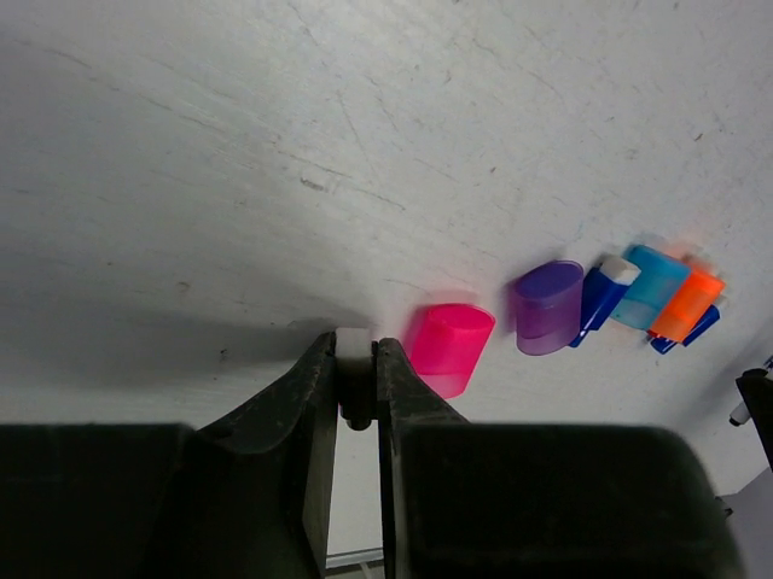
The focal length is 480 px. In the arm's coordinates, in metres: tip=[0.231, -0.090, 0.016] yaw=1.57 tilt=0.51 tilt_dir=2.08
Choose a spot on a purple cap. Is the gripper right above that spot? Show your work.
Purple cap: at (550, 305)
Spot straight below the gripper: (360, 347)
Gap right in the image ≈ 0.067 m
Gap up in the image ≈ 0.001 m
Image right, in the arm's axes = (cos(yaw), sin(yaw)) = (cos(1.57), sin(1.57)) = (0.001, 1.000)
Image up, in the arm's axes = (-sin(yaw), cos(yaw)) = (-1.000, 0.001)
Move = gap right × image right + gap up × image up = 0.067 × (0.001, 1.000) + 0.001 × (-1.000, 0.001) = (-0.001, 0.067) m
Target = tip + move = (0.231, -0.090) + (-0.001, 0.067) = (0.230, -0.023) m
Length of the move = √((-0.001)² + 0.067²) = 0.067 m
Lined up (within 0.02 m)? 0.067 ≥ 0.02, so no
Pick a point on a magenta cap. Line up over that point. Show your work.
Magenta cap: at (449, 348)
Spot straight below the gripper: (360, 347)
Gap right in the image ≈ 0.028 m
Gap up in the image ≈ -0.006 m
Image right, in the arm's axes = (cos(yaw), sin(yaw)) = (cos(1.57), sin(1.57)) = (0.001, 1.000)
Image up, in the arm's axes = (-sin(yaw), cos(yaw)) = (-1.000, 0.001)
Move = gap right × image right + gap up × image up = 0.028 × (0.001, 1.000) + (-0.006) × (-1.000, 0.001) = (0.006, 0.028) m
Target = tip + move = (0.231, -0.090) + (0.006, 0.028) = (0.237, -0.062) m
Length of the move = √(0.006² + 0.028²) = 0.029 m
Lined up before moving (within 0.02 m)? 0.029 ≥ 0.02, so no
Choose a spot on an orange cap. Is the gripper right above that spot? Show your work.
Orange cap: at (685, 305)
Spot straight below the gripper: (360, 347)
Gap right in the image ≈ 0.143 m
Gap up in the image ≈ -0.021 m (measured in the arm's xy plane; from this camera angle, the point appears above the landing spot)
Image right, in the arm's axes = (cos(yaw), sin(yaw)) = (cos(1.57), sin(1.57)) = (0.001, 1.000)
Image up, in the arm's axes = (-sin(yaw), cos(yaw)) = (-1.000, 0.001)
Move = gap right × image right + gap up × image up = 0.143 × (0.001, 1.000) + (-0.021) × (-1.000, 0.001) = (0.021, 0.143) m
Target = tip + move = (0.231, -0.090) + (0.021, 0.143) = (0.252, 0.053) m
Length of the move = √(0.021² + 0.143²) = 0.145 m
Lined up (within 0.02 m)? 0.145 ≥ 0.02, so no
